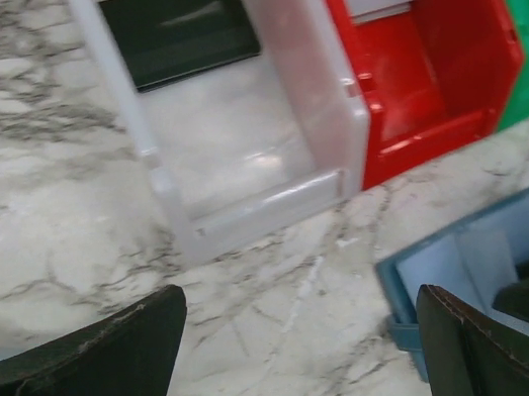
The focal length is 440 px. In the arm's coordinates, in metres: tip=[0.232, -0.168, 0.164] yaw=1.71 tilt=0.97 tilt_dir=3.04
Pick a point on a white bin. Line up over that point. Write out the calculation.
White bin: pixel (255, 163)
Spot straight below the gripper: (234, 279)
Error right in the picture ≈ 0.012 m
Error up in the picture ≈ 0.079 m
Picture right, in the arm's axes = (cos(yaw), sin(yaw)) = (cos(1.71), sin(1.71)) = (-0.139, 0.990)
Picture up, in the arm's axes = (-sin(yaw), cos(yaw)) = (-0.990, -0.139)
Move = error right · picture right + error up · picture up = 0.012 · (-0.139, 0.990) + 0.079 · (-0.990, -0.139) = (-0.080, 0.001) m
Target = tip + move = (0.232, -0.168) + (-0.080, 0.001) = (0.152, -0.167) m
Distance to move = √((-0.080)² + 0.001²) = 0.080 m
Lined up before the move (within 0.02 m)? 0.080 ≥ 0.02, so no
